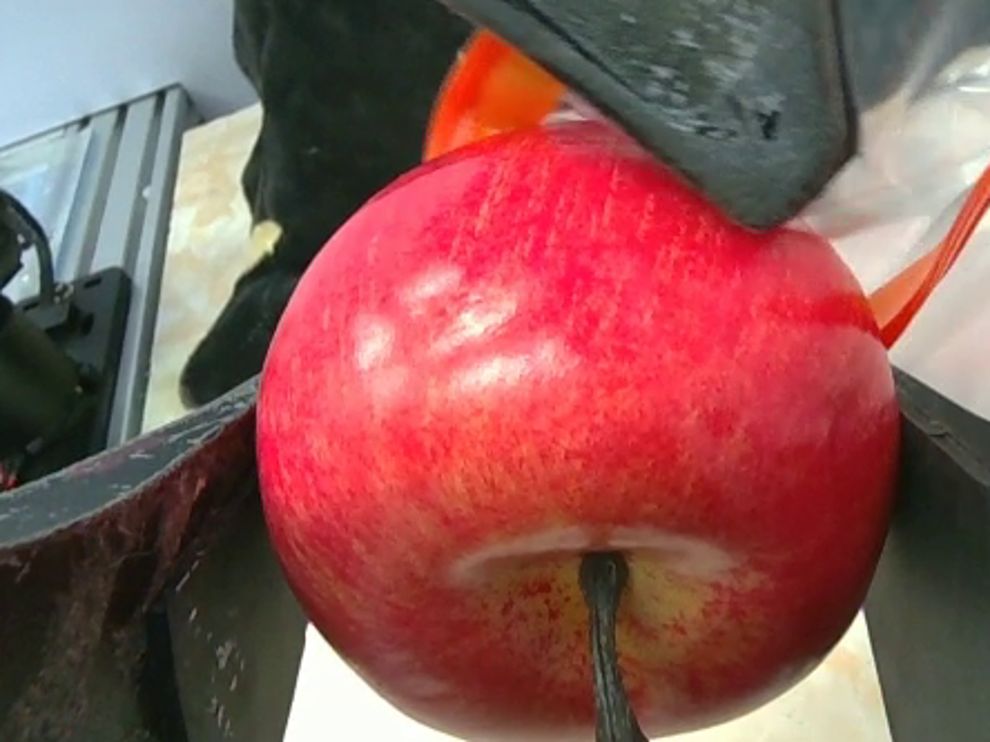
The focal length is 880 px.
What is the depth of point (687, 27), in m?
0.080
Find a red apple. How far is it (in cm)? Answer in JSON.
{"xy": [540, 371], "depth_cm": 8.2}
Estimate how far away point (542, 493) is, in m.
0.081
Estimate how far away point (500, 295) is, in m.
0.085
